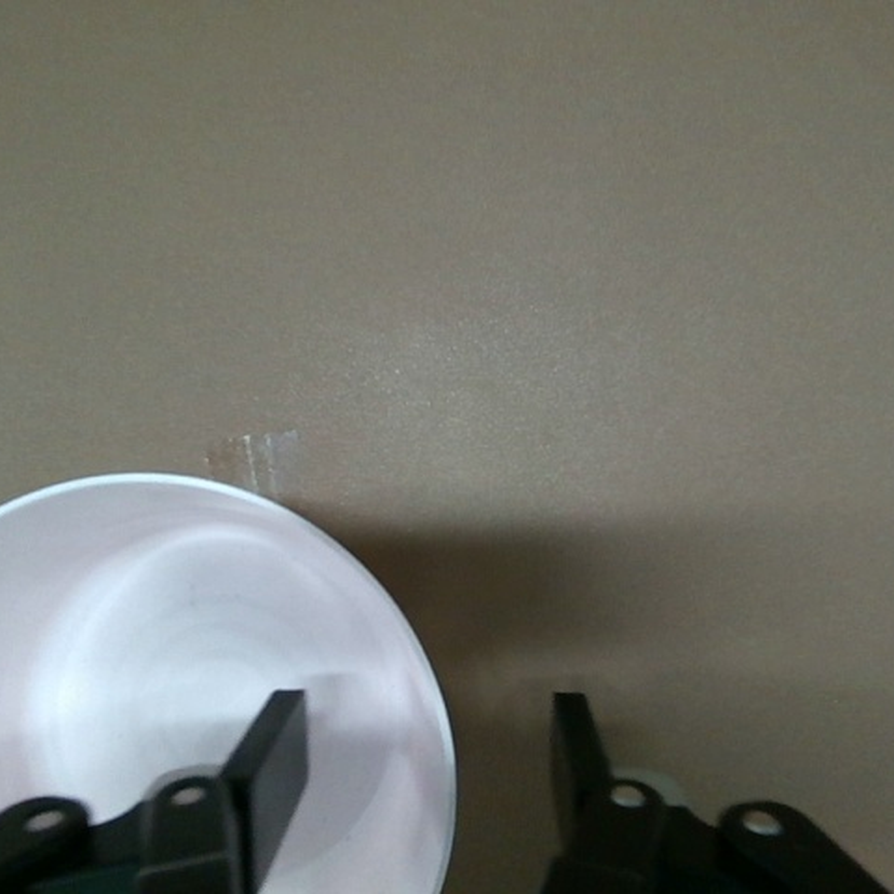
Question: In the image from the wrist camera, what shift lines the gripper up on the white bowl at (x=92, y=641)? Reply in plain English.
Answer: Getting the TCP in line with the white bowl at (x=92, y=641) takes 8.4 cm left and 1.5 cm up.

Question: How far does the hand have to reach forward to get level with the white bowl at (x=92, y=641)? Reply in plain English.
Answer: Measured along the approach axis, the fingertips are short of the white bowl at (x=92, y=641) by 1.4 cm.

